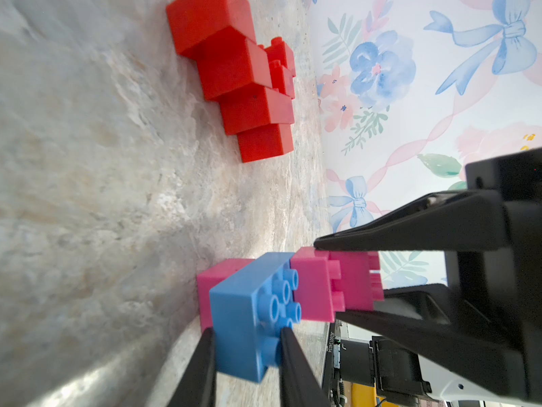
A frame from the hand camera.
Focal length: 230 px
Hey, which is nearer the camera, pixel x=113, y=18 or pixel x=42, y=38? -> Pretty sure it's pixel x=42, y=38.
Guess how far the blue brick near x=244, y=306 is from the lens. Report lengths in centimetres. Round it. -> About 8 centimetres from the camera.
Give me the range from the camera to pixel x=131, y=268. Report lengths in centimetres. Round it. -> Looks like 8 centimetres.
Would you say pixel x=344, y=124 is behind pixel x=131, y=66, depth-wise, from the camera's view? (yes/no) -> Yes
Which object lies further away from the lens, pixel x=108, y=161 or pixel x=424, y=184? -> I think pixel x=424, y=184.
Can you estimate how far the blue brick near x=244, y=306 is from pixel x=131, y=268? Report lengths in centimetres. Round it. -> The distance is about 4 centimetres.
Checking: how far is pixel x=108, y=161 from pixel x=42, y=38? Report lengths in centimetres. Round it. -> Roughly 3 centimetres in a straight line.
